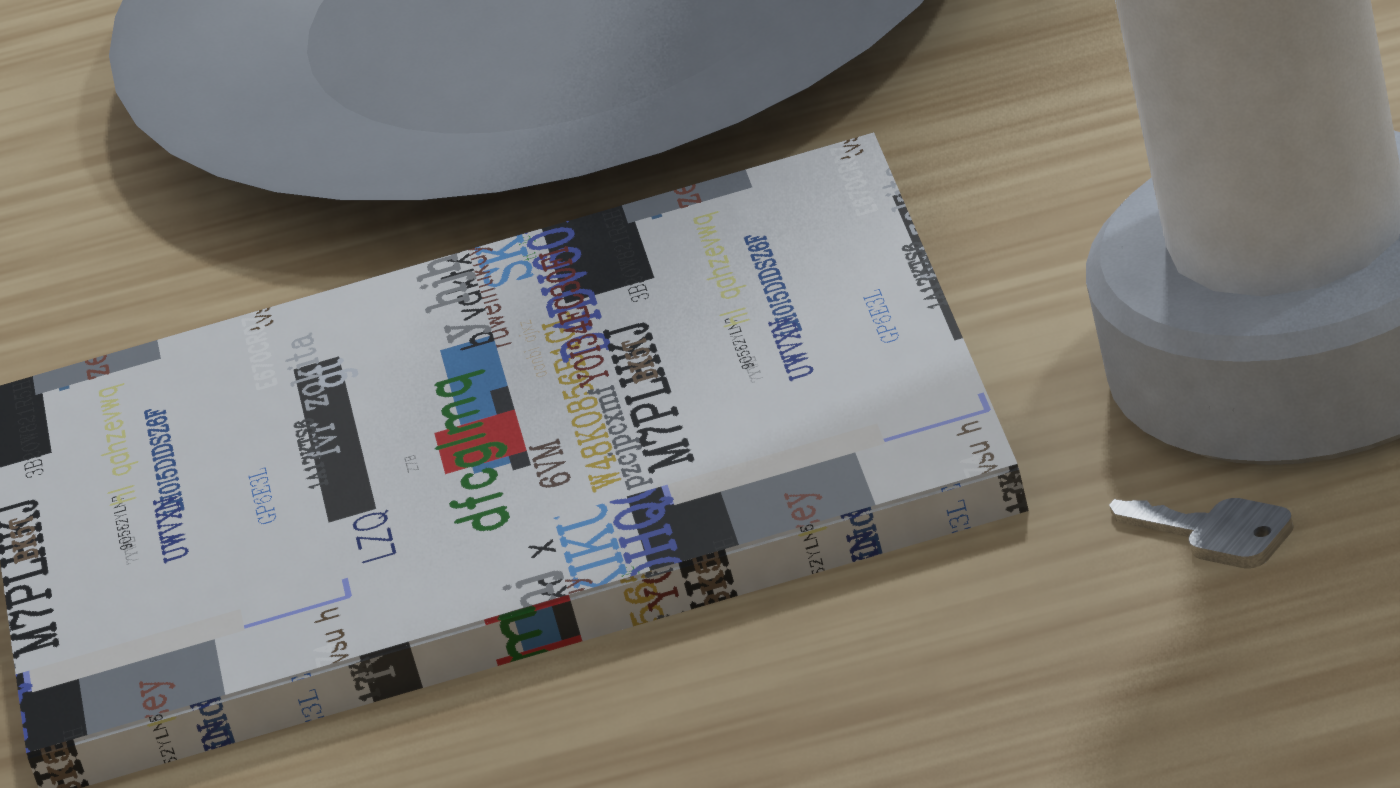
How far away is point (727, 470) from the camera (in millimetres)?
1253

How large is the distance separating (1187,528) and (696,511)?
0.112 m

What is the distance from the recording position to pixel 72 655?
4.099 ft

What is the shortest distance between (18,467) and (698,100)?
0.657ft

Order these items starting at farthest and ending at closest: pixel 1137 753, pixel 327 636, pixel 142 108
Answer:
pixel 142 108, pixel 327 636, pixel 1137 753

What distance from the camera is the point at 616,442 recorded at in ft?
4.173

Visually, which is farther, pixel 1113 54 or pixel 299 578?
pixel 1113 54

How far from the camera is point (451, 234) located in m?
1.389

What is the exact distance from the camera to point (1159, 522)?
1216mm

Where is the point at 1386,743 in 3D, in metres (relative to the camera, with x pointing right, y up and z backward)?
(0.141, -0.072, -1.140)

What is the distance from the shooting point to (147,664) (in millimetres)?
1240

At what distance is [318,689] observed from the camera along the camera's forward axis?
122.6 centimetres

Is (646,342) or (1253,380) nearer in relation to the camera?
(1253,380)

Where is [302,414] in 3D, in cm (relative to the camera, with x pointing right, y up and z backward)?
(-9.4, -0.5, -131.1)

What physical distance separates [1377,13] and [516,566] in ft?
0.934

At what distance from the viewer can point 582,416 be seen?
128.4cm

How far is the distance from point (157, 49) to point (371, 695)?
29.8cm
